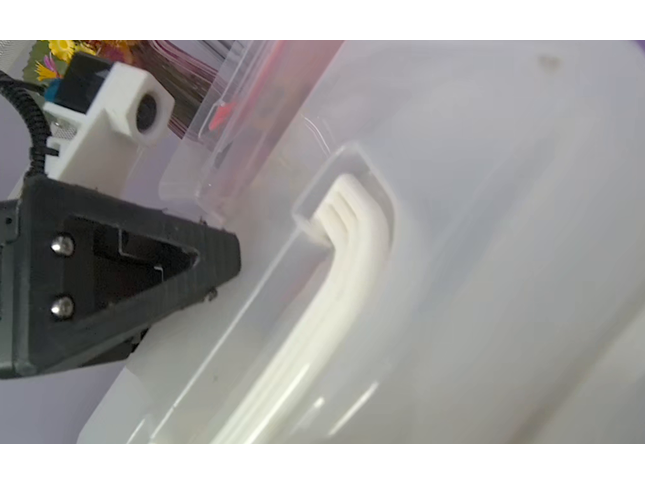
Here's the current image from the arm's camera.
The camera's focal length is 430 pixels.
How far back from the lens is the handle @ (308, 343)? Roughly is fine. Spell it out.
Ten centimetres.
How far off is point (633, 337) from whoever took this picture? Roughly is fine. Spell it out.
Ten centimetres.
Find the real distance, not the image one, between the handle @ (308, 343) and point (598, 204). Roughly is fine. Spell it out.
Seven centimetres.
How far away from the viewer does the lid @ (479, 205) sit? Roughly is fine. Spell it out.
Ten centimetres.
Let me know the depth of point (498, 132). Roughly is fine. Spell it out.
Ten centimetres.
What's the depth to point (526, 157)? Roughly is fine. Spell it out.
Nine centimetres.
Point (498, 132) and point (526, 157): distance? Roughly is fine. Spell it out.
One centimetre.
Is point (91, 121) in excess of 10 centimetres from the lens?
Yes.
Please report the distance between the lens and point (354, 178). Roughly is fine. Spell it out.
Twelve centimetres.
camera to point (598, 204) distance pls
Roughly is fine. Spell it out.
Nine centimetres.
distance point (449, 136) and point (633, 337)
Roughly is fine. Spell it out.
Six centimetres.
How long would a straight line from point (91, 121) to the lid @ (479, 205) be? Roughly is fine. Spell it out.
Eighteen centimetres.
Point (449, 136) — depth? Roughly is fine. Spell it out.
Eleven centimetres.
